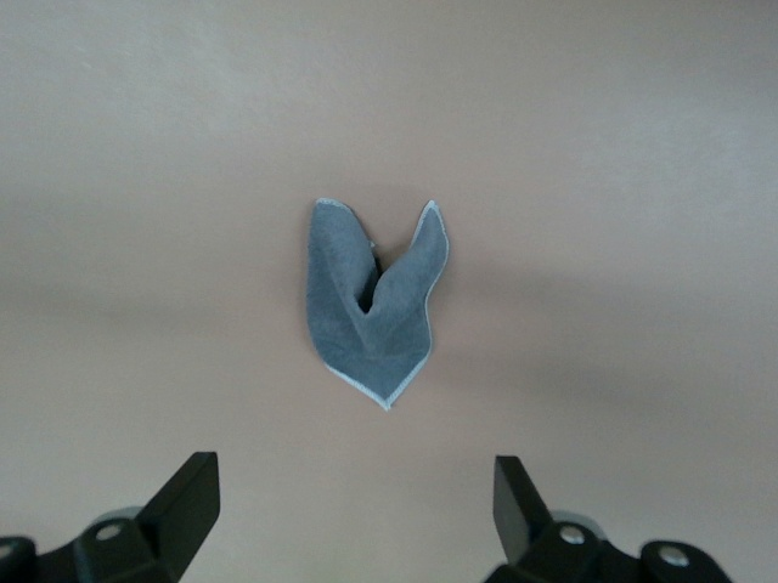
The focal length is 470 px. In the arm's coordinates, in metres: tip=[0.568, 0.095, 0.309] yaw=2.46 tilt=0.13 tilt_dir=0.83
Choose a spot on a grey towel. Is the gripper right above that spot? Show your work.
Grey towel: pixel (368, 318)
Spot straight below the gripper: (378, 293)
Gap right in the image ≈ -0.007 m
Gap up in the image ≈ -0.016 m
Image right, in the arm's axes = (cos(yaw), sin(yaw)) = (cos(2.46), sin(2.46)) = (-0.777, 0.630)
Image up, in the arm's axes = (-sin(yaw), cos(yaw)) = (-0.630, -0.777)
Move = gap right * image right + gap up * image up = -0.007 * (-0.777, 0.630) + (-0.016) * (-0.630, -0.777) = (0.016, 0.008) m
Target = tip + move = (0.568, 0.095) + (0.016, 0.008) = (0.584, 0.103) m
Length of the move = sqrt(0.016^2 + 0.008^2) = 0.018 m
Lined up (within 0.02 m)? 0.018 < 0.02, so yes
